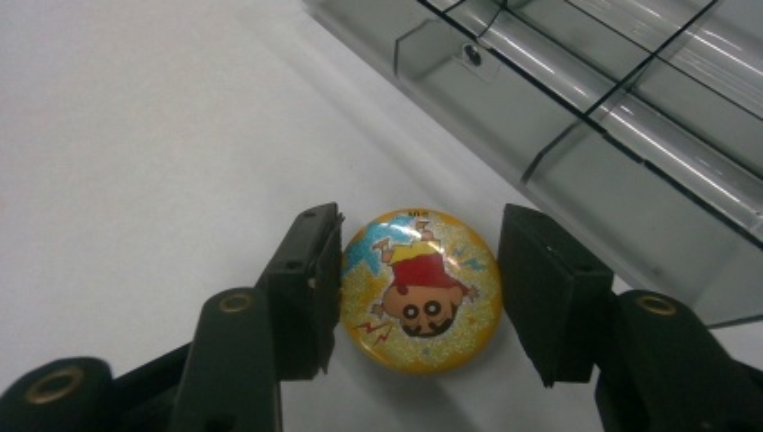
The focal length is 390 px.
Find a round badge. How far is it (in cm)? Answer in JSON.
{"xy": [421, 303], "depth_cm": 8.5}
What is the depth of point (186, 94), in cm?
14.9
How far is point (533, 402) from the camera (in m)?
0.105
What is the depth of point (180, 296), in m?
0.115
